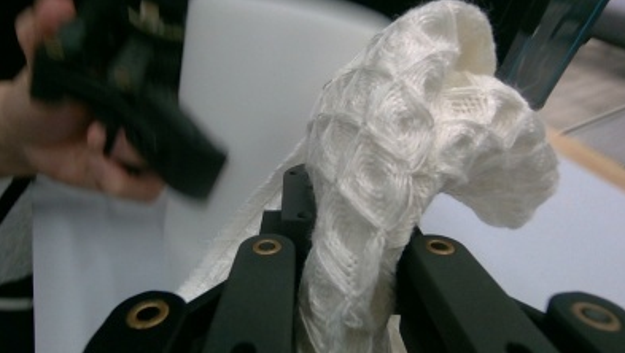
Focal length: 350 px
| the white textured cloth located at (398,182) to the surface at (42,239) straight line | 28cm |
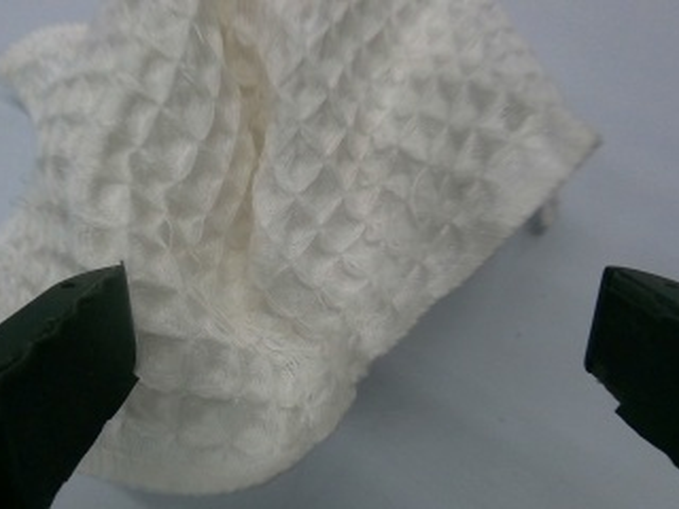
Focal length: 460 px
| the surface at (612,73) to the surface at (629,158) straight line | 4cm |
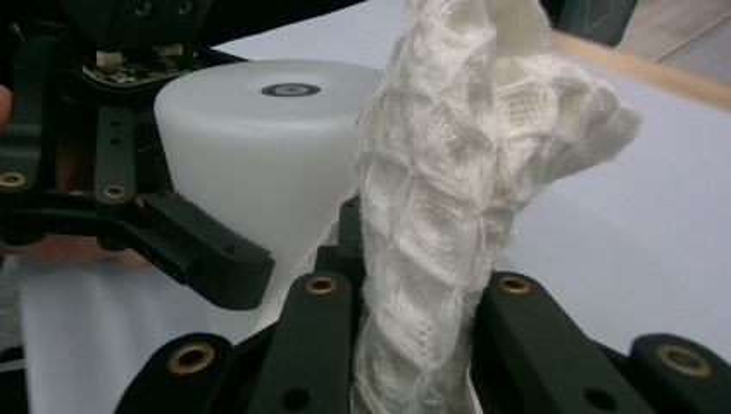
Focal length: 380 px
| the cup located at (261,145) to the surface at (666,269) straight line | 23cm |
